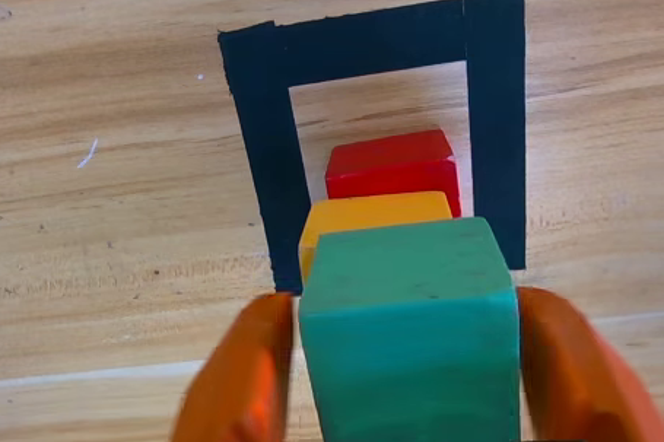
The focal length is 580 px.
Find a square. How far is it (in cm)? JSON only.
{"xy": [486, 101], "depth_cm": 20.2}
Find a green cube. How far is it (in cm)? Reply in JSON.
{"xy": [406, 321], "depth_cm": 10.5}
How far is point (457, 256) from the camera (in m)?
0.117
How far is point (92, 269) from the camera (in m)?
0.235
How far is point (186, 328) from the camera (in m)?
0.247
